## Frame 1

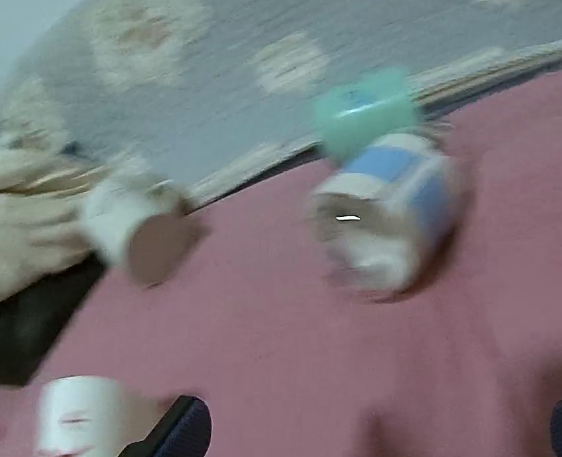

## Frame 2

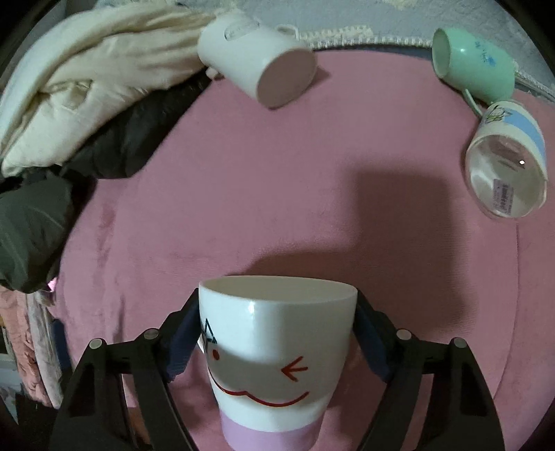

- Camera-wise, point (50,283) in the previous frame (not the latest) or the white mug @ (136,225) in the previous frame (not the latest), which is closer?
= white mug @ (136,225) in the previous frame (not the latest)
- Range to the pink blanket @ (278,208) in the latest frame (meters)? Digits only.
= 0.156
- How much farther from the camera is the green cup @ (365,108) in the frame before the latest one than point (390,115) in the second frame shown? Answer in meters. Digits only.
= 0.177
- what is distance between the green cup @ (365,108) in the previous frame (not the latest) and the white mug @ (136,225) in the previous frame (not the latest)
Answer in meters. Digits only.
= 0.219
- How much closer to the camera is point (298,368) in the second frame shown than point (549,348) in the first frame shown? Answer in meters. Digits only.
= 0.094
